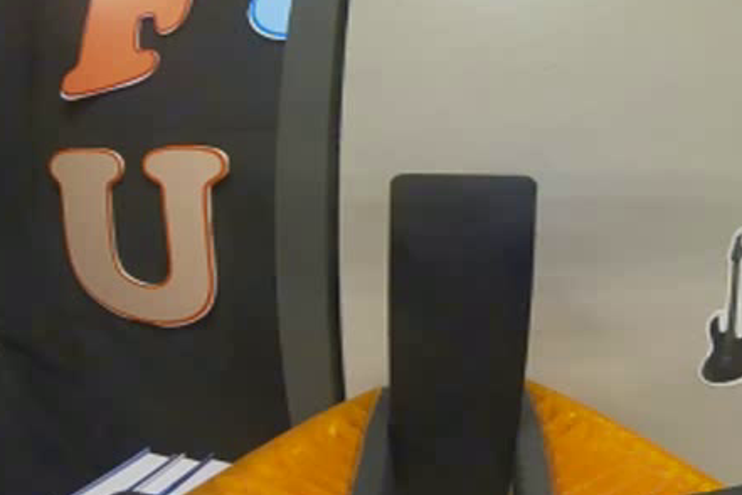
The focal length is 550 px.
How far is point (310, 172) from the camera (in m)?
0.16
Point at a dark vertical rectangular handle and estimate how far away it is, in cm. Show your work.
Location: (461, 212)
Opposite edges: (388, 358), (525, 362)
Span in the image = √((525 − 388)² + (362 − 358)²) = 137 px
True span ≈ 3.1 cm
Depth = focal length × true span / span in the image = 550 × 3.1 / 137 = 12.4 cm
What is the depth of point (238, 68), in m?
0.64
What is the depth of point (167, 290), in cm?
63.5
